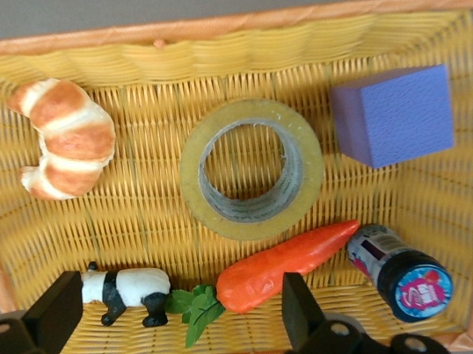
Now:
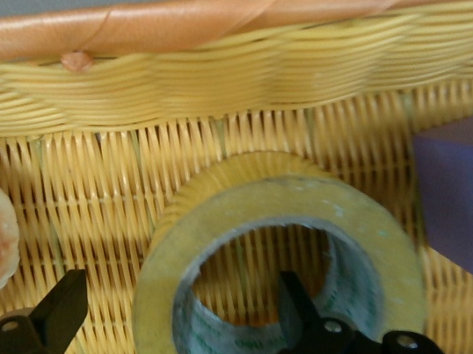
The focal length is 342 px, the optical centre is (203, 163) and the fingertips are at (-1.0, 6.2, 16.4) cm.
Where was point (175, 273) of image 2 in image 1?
[201, 146]
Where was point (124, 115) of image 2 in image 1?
[172, 74]
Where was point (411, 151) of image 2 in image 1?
[329, 97]
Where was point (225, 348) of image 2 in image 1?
[225, 204]
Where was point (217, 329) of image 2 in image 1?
[220, 197]
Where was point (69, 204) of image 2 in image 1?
[139, 125]
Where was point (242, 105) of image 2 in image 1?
[235, 70]
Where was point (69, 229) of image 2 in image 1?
[138, 140]
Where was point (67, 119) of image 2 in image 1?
[140, 76]
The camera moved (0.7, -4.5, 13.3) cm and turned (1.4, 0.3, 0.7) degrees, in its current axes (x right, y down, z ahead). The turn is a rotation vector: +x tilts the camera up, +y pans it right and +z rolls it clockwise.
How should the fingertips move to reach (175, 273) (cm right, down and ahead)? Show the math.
Same point in image 1: (201, 146)
Lens distortion: small
With the camera's turn undone = (201, 146) rotated by (-1.4, -0.3, -0.7) degrees = (199, 154)
Parallax in y = 154 - 273 = -119 px
Pixels from centre = 154 - 163 = -9 px
Depth = (focal length * move down - pixels from centre * move ahead) / parallax = (342 * (-4.5) - (-9) * 13.3) / (-119) = (-1539 - (-119.7)) / (-119) = -1419.3 / (-119) = 11.9 cm
Right of the camera = (x - centre x) * depth / focal length = (175 - 203) * 11.9 / 342 = -1.0 cm
Down from the camera = (y - centre y) * depth / focal length = (273 - 163) * 11.9 / 342 = 3.8 cm
From the fingertips = (right, down, depth) - fingertips = (-1.0, 3.8, 11.9) - (-1.0, 6.2, 16.4) = (0.0, -2.4, -4.5) cm
Would the fingertips close on that exact spot? no
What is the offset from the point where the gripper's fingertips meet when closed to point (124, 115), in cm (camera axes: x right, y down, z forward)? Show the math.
Same point in image 1: (172, 74)
Lens distortion: small
With the camera's turn undone = (172, 74) rotated by (-1.4, -0.3, -0.7) degrees = (169, 83)
Parallax in x = 169 - 124 = 45 px
Pixels from centre = 169 - 203 = -34 px
Depth = (focal length * move right - pixels from centre * move ahead) / parallax = (342 * 0.7 - (-34) * 13.3) / 45 = (239.4 - (-452.2)) / 45 = 691.6 / 45 = 15.4 cm
Right of the camera = (x - centre x) * depth / focal length = (124 - 203) * 15.4 / 342 = -3.6 cm
Down from the camera = (y - centre y) * depth / focal length = (115 - 163) * 15.4 / 342 = -2.2 cm
From the fingertips = (right, down, depth) - fingertips = (-3.6, -2.2, 15.4) - (-1.0, 6.2, 16.4) = (-2.6, -8.4, -1.0) cm
Would the fingertips close on that exact spot? no
